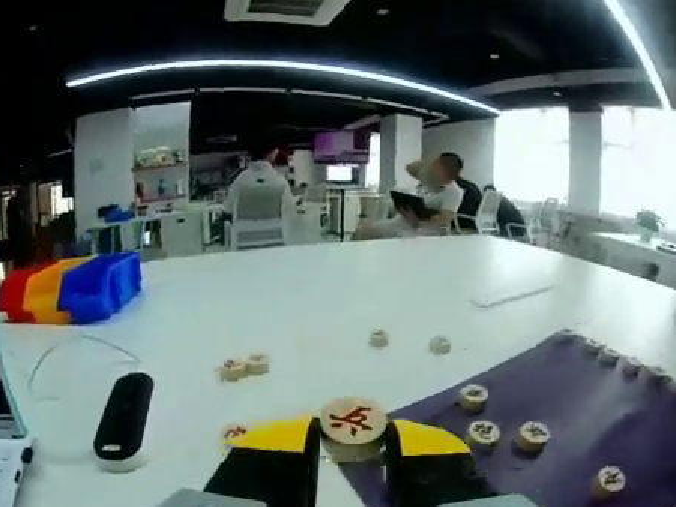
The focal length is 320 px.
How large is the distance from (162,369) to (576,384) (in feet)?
1.512

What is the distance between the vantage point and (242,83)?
14.226ft

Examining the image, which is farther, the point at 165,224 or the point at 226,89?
the point at 226,89

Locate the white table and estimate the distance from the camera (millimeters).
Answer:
(335, 290), 573 millimeters

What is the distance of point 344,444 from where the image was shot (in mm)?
94

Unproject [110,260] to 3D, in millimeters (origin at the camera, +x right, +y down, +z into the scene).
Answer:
(-429, 4, 486)

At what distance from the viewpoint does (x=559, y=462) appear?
0.523 feet

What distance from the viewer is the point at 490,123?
17.071 feet

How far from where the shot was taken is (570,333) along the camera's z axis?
0.369m

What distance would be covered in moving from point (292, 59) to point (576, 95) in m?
4.182

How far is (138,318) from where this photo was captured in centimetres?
42.4

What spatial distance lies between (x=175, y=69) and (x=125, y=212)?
2245mm

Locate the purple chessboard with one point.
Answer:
(591, 410)

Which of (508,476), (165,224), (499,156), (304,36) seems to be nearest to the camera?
(508,476)

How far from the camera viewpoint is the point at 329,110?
593.7cm

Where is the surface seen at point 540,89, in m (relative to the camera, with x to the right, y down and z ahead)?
(3.021, -2.573, 3.624)

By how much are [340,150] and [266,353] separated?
3.116 meters

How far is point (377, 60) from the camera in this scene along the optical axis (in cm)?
365.9

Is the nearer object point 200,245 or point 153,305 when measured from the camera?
point 153,305
